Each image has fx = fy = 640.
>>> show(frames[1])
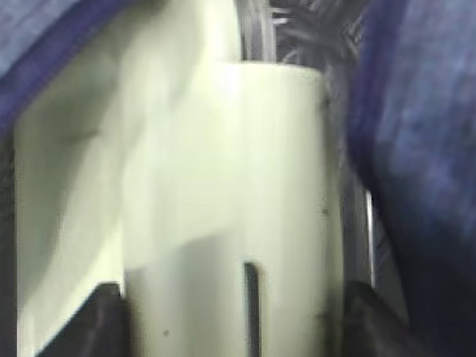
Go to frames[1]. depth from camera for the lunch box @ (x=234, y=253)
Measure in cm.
9.4 cm
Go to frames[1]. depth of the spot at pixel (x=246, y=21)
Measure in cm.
9.8 cm
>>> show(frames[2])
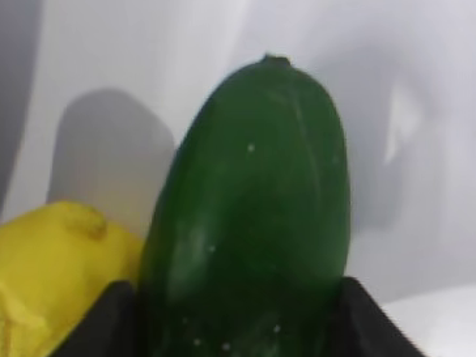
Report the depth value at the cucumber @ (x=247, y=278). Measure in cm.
10.2 cm
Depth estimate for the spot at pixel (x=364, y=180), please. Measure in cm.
13.8 cm
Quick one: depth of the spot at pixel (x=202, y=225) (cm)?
10.2 cm
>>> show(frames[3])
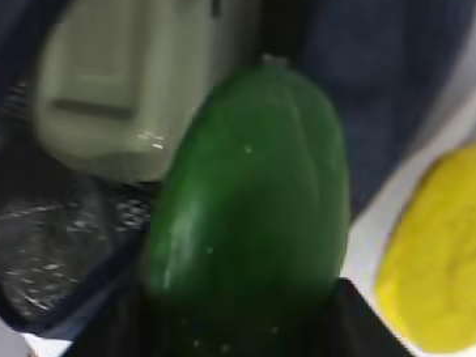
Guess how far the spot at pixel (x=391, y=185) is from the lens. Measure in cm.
25.2 cm
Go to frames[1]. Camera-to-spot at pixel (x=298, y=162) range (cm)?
9.8 cm
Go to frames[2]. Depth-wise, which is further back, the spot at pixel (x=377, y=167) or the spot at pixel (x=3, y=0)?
the spot at pixel (x=3, y=0)
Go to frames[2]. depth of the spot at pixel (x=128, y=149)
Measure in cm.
16.2 cm
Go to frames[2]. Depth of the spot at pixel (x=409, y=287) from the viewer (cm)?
13.9 cm
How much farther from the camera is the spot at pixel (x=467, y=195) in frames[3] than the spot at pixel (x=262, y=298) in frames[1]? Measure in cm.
10.2 cm
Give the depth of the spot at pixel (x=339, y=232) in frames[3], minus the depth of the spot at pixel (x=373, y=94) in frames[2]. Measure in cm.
-2.4 cm
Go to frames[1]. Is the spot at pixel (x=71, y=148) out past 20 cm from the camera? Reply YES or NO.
NO
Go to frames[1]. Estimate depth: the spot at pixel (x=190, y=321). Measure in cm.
9.6 cm
